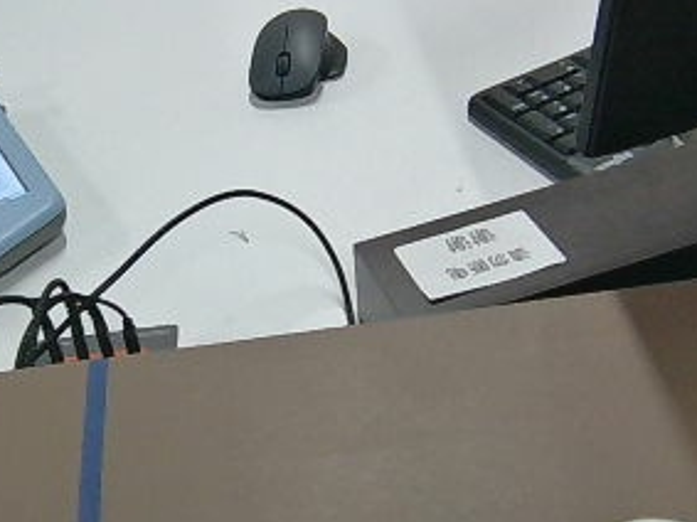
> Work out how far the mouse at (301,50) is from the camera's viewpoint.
~88.0 cm
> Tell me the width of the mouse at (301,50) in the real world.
~7.4 cm
